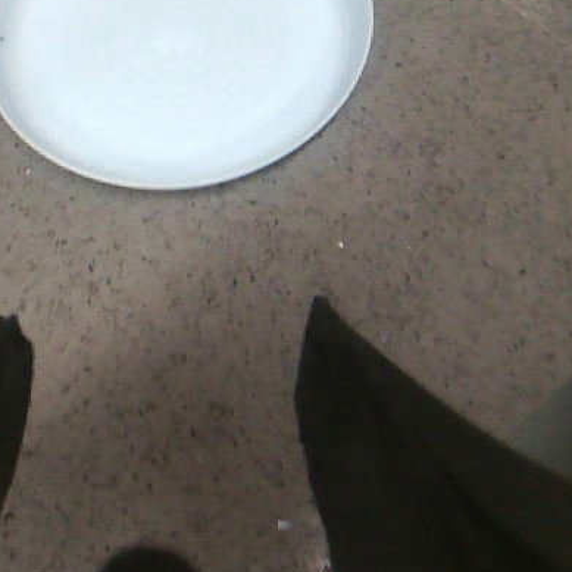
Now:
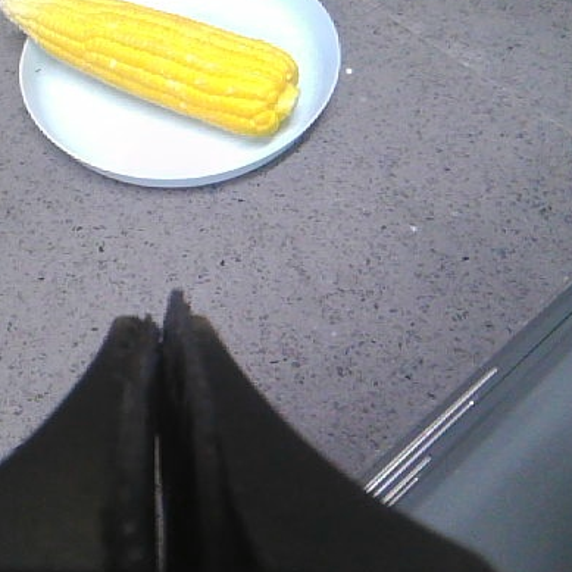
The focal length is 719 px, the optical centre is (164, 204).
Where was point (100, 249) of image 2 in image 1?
[90, 268]
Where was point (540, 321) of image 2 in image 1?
out of view
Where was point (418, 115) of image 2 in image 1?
[465, 83]
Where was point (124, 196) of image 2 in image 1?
[114, 199]
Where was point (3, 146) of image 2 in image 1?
out of view
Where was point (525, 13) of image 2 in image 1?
out of view
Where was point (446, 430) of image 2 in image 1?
hidden
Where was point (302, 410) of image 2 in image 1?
hidden
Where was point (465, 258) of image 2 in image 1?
[523, 273]
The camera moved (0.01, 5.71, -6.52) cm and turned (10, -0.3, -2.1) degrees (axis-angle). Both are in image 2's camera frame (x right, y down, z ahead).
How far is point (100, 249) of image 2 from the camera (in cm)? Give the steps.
Match in image 1: (90, 268)
Lens distortion: small
Without the rotation = (90, 268) rotated by (-10, 0.3, 2.1) degrees = (87, 395)
Shift in y = 395 − 249 = 146 px
Pixels from centre = 395 − 204 = 191 px
Depth = (focal length × move down − pixels from centre × move ahead) ÷ shift = (719 × 5.71 − 191 × (-6.52)) ÷ 146 = (4105.49 − (-1245.32)) ÷ 146 = 5350.81 ÷ 146 = 36.6 cm
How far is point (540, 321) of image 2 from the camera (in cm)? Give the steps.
Match in image 1: out of view, so can't triangulate
Depth ≈ 32.6 cm
